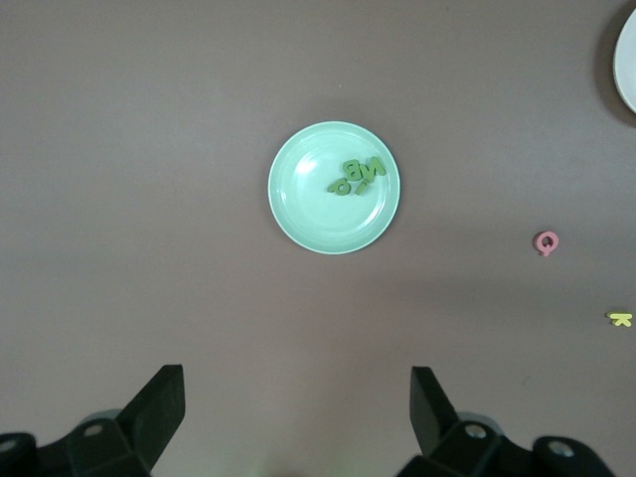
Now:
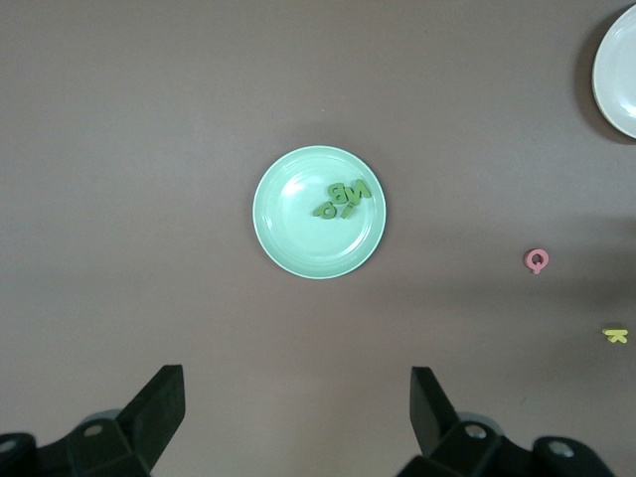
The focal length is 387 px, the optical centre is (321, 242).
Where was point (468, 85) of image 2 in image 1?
[487, 65]
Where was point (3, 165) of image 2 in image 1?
[21, 132]
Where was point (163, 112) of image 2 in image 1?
[181, 84]
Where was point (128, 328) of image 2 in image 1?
[142, 297]
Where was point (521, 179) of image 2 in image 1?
[535, 161]
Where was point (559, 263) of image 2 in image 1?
[569, 246]
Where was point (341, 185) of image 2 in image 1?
[356, 162]
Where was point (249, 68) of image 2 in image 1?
[268, 41]
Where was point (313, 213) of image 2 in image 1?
[327, 189]
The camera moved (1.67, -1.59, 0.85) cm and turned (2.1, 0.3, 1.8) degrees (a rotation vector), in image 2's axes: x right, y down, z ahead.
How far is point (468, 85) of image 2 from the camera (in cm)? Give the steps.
Match in image 1: (487, 65)
Lens distortion: small
With the camera's turn undone = (487, 65) rotated by (-2.1, -0.3, -1.8) degrees = (477, 77)
Shift in x = 477 - 468 = 9 px, too small to triangulate
Estimated depth ≈ 57.0 cm
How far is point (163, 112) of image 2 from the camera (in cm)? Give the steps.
Match in image 1: (181, 84)
Lens distortion: small
With the camera's turn undone = (181, 84) rotated by (-2.1, -0.3, -1.8) degrees = (176, 104)
Shift in x = 176 - 163 = 13 px
Pixels from centre = 176 - 321 = -145 px
Depth = (focal length * move right - pixels from centre * move ahead) / shift = (387 * 1.67 - (-145) * 0.85) / 13 = (646.29 - (-123.25)) / 13 = 769.54 / 13 = 59.2 cm
